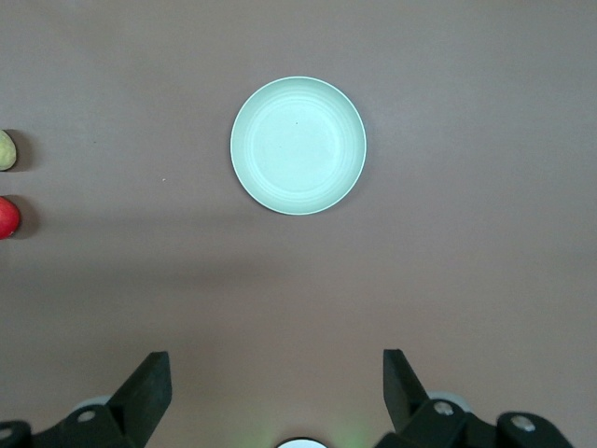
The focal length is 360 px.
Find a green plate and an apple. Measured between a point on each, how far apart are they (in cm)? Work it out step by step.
Green plate: pixel (298, 146), depth ~ 61.7 cm
Apple: pixel (8, 217), depth ~ 58.8 cm
Gap in the image plane ~ 49.2 cm
Depth gap = 61.7 - 58.8 = 2.9 cm
Straight-line distance = sqrt(gap in the image plane**2 + depth gap**2) = sqrt(49.2**2 + 2.9**2) = 49.3 cm
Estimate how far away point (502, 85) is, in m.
0.604
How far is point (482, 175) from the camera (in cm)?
63.1
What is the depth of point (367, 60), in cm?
59.5
